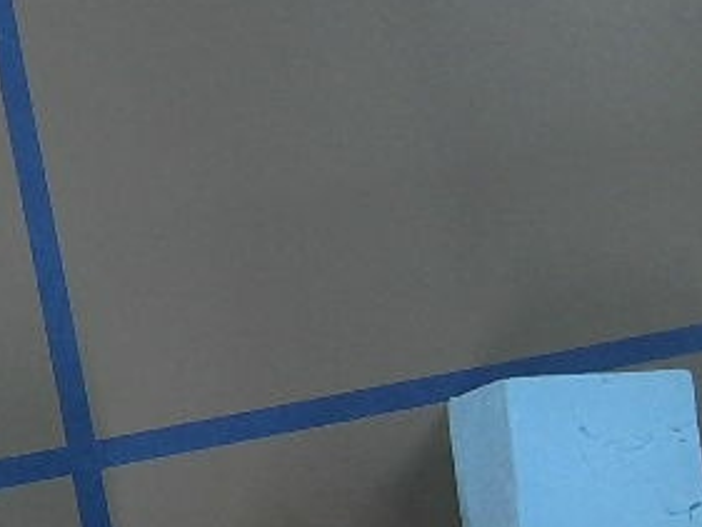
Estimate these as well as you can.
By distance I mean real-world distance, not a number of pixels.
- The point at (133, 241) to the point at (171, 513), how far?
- 9.7 centimeters.
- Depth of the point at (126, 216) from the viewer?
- 41.1 centimeters.
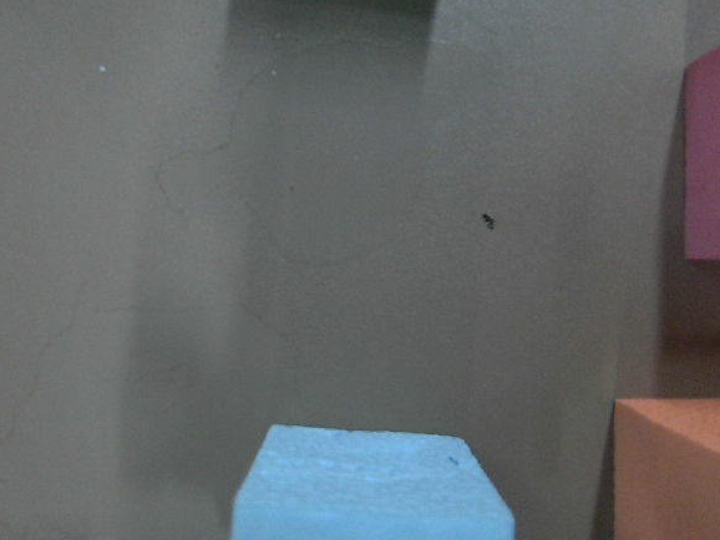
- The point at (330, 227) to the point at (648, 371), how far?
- 10.7 centimeters.
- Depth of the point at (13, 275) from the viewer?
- 17.3 centimeters.
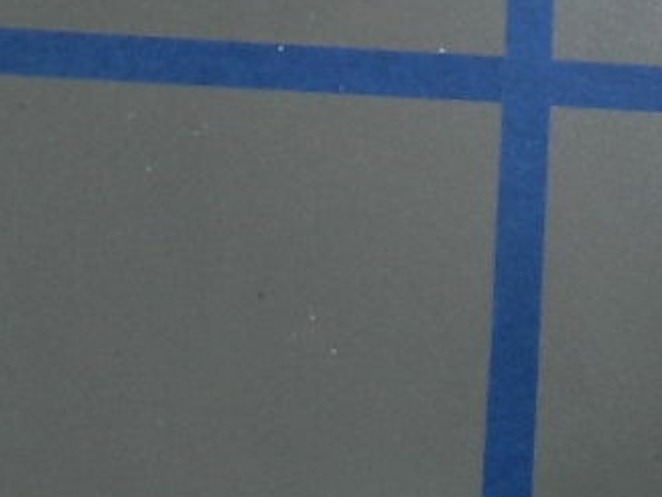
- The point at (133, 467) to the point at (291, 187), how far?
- 6.4 centimeters.
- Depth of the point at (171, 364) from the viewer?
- 19.2 centimeters.
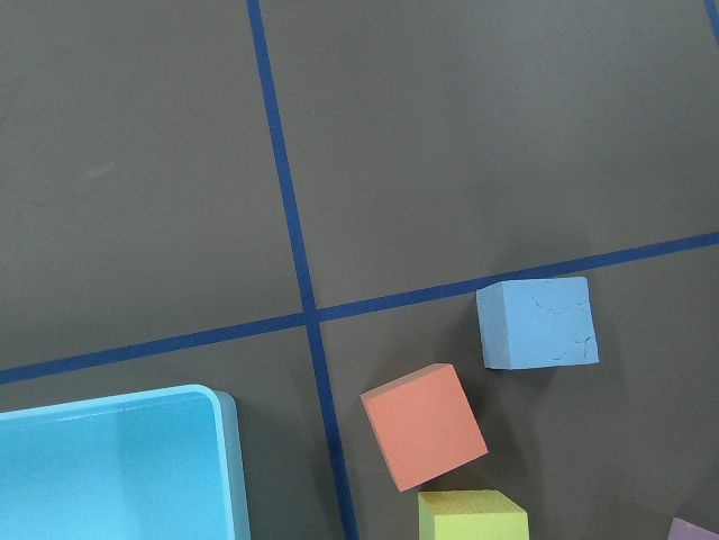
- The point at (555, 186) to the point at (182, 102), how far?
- 30.9 centimeters.
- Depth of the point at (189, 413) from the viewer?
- 38.2 centimeters.
